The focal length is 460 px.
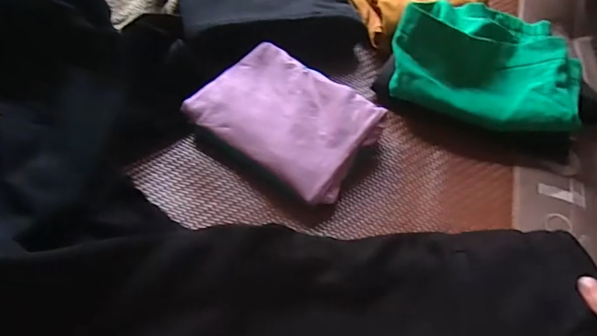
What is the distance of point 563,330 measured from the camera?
394mm

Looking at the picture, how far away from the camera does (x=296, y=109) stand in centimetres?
59.6

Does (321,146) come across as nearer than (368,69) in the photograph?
Yes

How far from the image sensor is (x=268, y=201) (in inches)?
22.18

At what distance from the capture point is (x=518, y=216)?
557 millimetres

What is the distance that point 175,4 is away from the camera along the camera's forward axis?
2.325 ft

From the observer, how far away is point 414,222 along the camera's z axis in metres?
0.55

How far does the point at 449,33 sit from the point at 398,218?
25.2 centimetres

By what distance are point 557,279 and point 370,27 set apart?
43.8cm

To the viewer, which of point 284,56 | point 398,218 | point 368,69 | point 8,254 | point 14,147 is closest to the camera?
point 8,254

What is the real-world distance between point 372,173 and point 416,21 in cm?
21.1

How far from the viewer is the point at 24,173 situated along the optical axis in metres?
0.45

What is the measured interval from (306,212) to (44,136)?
0.957 ft

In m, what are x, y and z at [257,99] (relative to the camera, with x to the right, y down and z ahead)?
(-0.053, -0.089, 0.601)

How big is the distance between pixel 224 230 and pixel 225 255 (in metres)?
0.03

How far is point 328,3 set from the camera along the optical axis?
0.69 m

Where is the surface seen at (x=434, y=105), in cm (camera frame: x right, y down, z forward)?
(18.1, -8.3, 61.2)

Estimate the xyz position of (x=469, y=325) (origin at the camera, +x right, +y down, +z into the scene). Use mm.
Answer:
(163, 150, 440)

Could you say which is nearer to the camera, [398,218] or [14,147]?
[14,147]

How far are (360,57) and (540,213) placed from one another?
0.34m

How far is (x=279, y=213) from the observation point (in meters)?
0.56

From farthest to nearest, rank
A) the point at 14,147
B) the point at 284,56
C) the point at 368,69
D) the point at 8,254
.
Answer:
the point at 368,69 → the point at 284,56 → the point at 14,147 → the point at 8,254
